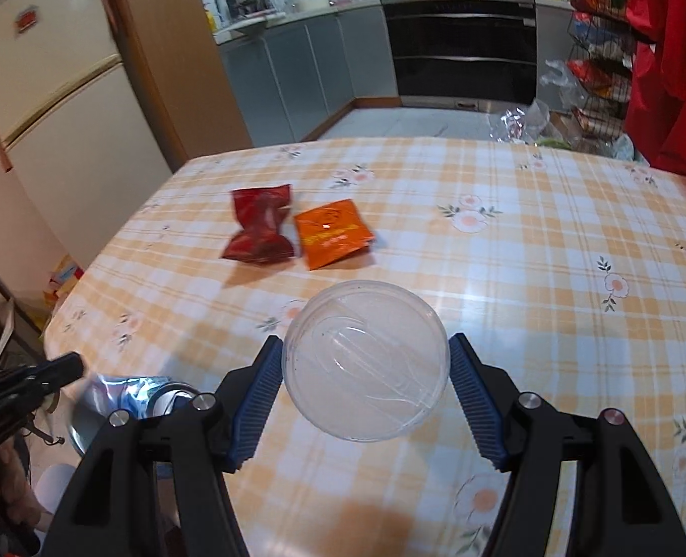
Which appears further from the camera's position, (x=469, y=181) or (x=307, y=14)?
(x=307, y=14)

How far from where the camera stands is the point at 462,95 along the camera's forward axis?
1586 millimetres

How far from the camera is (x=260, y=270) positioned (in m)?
0.342

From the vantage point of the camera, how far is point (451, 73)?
1.498 m

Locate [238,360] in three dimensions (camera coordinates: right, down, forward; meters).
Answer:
(-0.098, 0.076, 0.270)

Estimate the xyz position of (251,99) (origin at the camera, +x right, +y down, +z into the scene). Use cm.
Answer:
(-42.7, -79.7, 118.9)

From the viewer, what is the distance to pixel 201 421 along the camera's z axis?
0.225 ft

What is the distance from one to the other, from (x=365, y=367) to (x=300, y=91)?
1694 millimetres

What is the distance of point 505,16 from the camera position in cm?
104.2

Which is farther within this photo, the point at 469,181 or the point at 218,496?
the point at 469,181

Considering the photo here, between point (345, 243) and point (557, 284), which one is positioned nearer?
point (557, 284)

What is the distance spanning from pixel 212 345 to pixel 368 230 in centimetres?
19.8

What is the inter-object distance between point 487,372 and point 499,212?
282 mm

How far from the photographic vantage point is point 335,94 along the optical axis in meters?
1.715

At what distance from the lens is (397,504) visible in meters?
0.164

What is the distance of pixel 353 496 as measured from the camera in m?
0.174

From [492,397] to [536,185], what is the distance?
362 millimetres
